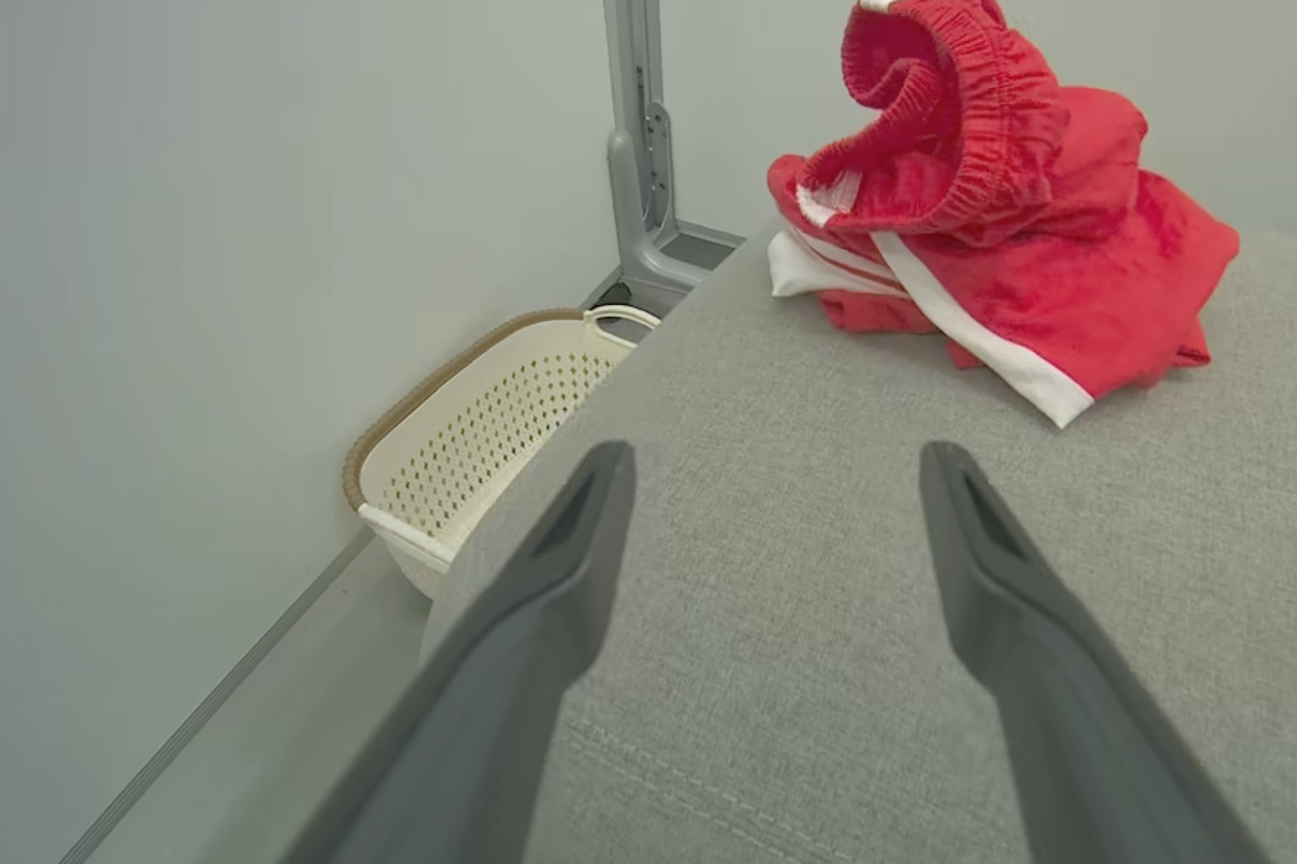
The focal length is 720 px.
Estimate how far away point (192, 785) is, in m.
0.509
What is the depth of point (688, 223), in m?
1.056
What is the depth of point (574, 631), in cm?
8.2
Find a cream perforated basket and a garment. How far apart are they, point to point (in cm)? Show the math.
Cream perforated basket: at (443, 451), depth ≈ 65.6 cm
Garment: at (985, 231), depth ≈ 29.8 cm
Gap across the image ≈ 39.4 cm
Depth gap = 65.6 − 29.8 = 35.8 cm
Total distance = √(gap across the image² + depth gap²) = √(39.4² + 35.8²) = 53.2 cm
